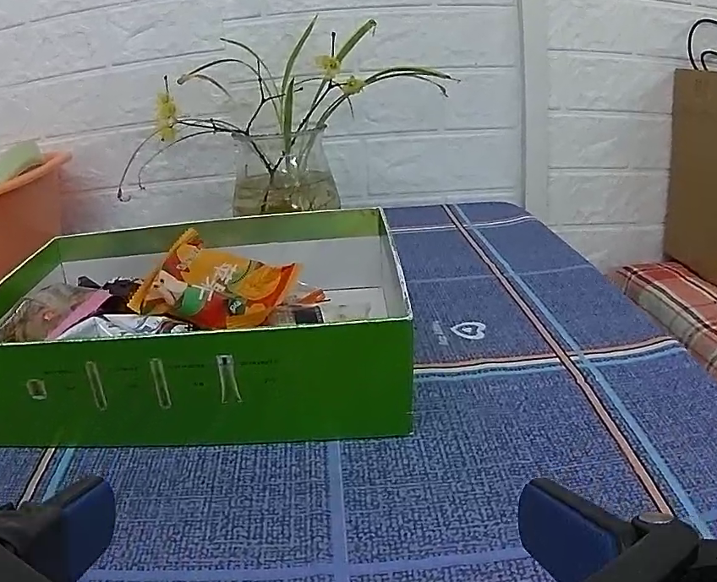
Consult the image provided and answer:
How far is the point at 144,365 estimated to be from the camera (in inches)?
12.09

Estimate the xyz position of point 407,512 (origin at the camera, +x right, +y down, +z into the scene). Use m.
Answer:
(0.024, 0.101, 0.277)

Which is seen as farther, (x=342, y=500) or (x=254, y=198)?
(x=254, y=198)

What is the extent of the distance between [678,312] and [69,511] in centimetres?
67.9

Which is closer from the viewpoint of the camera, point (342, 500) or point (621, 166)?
point (342, 500)

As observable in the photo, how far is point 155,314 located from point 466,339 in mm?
208

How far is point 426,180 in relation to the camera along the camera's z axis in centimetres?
76.0

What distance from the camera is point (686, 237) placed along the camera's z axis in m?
0.74

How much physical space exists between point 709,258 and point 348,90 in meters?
0.47

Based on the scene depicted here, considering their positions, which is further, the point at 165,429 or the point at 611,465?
the point at 165,429

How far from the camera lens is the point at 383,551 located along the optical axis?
0.26m

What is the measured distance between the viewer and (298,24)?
67.9cm

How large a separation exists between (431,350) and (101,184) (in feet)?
1.67

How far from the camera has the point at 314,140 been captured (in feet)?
2.01

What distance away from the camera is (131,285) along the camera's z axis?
1.478 ft

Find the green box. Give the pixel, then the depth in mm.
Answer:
(184, 385), 313 mm

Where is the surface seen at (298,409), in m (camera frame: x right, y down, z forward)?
(-0.031, 0.061, 0.321)

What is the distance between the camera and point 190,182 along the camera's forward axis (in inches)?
29.13
